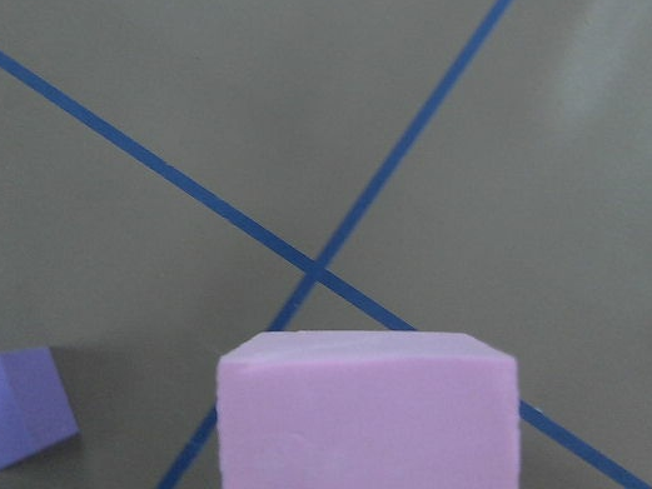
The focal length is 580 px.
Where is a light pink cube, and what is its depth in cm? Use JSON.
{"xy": [326, 408], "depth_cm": 11.1}
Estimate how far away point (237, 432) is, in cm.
11.0
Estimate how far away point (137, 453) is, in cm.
37.6
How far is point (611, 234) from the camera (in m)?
0.41
